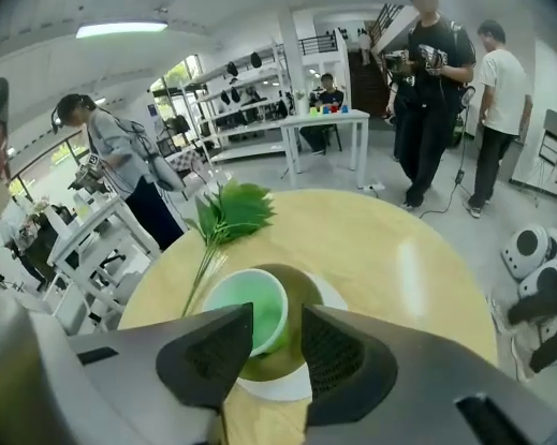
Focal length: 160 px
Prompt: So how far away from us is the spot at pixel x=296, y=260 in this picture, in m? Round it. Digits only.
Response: 0.24

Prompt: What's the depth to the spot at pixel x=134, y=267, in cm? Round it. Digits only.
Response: 139

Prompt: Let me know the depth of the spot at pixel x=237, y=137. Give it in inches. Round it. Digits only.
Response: 144

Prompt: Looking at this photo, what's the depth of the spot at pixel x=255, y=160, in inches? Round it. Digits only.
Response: 119

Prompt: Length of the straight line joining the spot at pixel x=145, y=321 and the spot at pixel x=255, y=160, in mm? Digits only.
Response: 3147

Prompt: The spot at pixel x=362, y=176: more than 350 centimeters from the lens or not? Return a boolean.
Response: False

